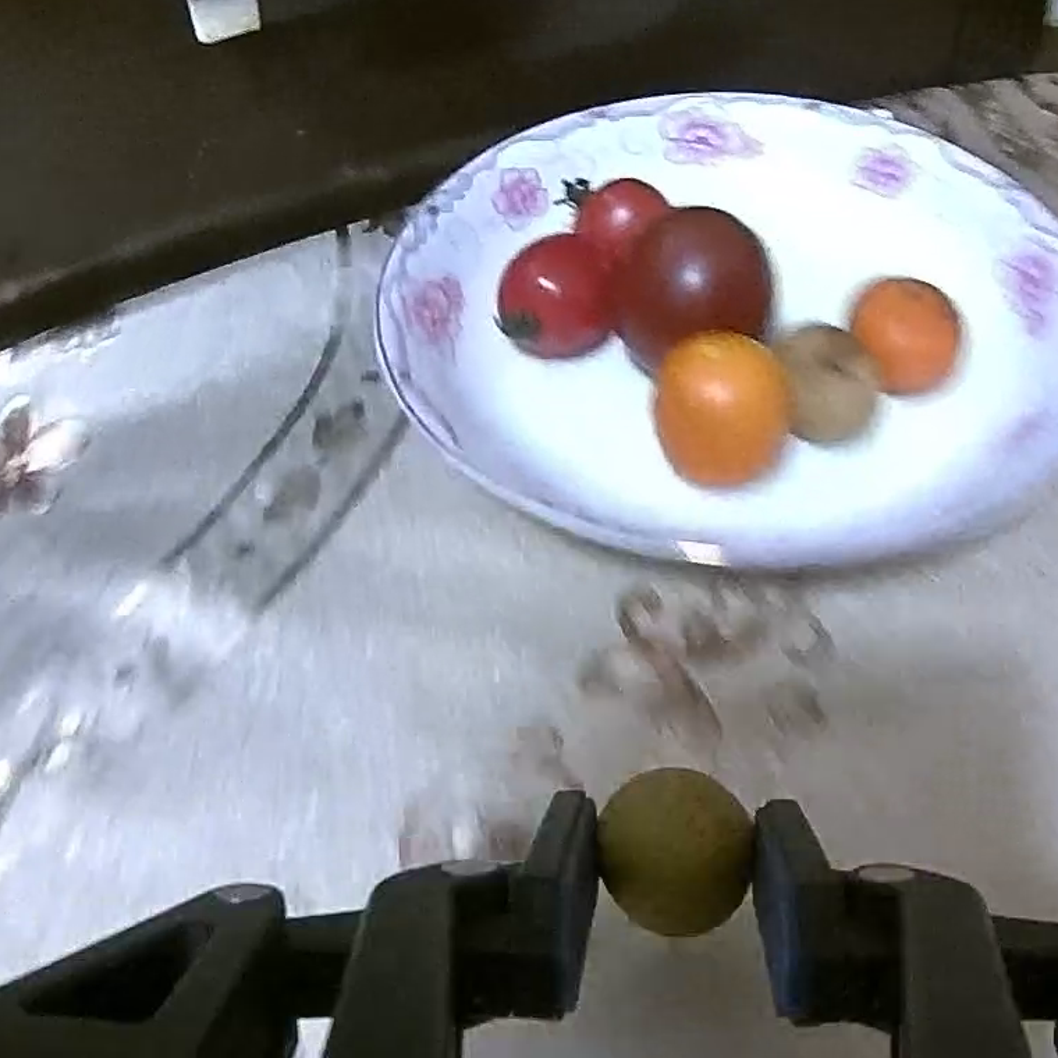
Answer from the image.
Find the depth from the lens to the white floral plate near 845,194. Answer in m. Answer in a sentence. The range from the camera to the white floral plate near 845,194 is 0.298m.
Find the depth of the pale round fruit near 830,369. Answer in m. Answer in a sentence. The range from the camera to the pale round fruit near 830,369 is 0.233m.
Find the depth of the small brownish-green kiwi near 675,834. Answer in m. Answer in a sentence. The range from the camera to the small brownish-green kiwi near 675,834 is 0.143m.
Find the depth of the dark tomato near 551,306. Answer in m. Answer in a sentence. The range from the camera to the dark tomato near 551,306 is 0.247m.
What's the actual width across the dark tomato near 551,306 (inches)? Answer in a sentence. Measured across, the dark tomato near 551,306 comes to 1.1in.
